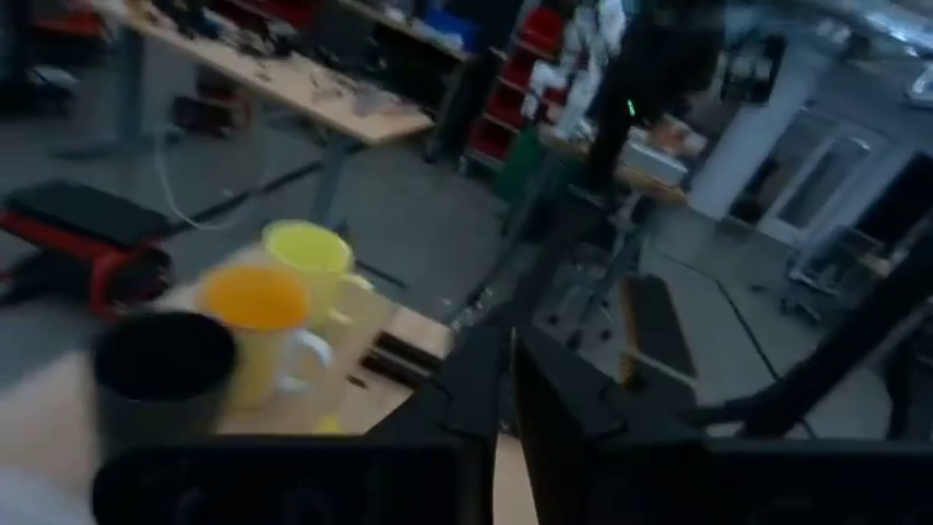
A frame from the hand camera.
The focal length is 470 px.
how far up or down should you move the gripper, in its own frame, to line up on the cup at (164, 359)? 9.4 cm down
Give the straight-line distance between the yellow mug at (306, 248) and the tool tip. 43.3 cm
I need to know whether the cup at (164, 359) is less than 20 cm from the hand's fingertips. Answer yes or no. no
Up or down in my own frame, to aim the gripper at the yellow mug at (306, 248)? down
